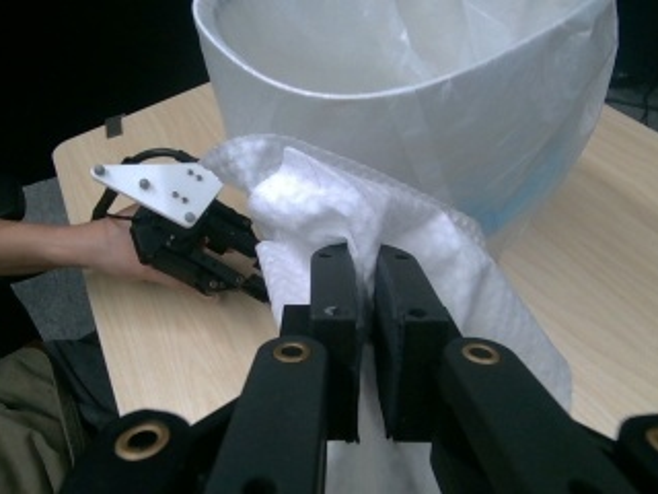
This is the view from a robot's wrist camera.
the towel at 321,206 distance from viewpoint (inches)	4.7
nearest pick (the point at 169,128, the point at 44,289)	point at 169,128
depth separation the point at 262,161 to the point at 580,332 (inches)	8.9
deeper of the point at 622,213 and the point at 221,365	point at 622,213
measured depth of the point at 587,237 (inches)	16.3
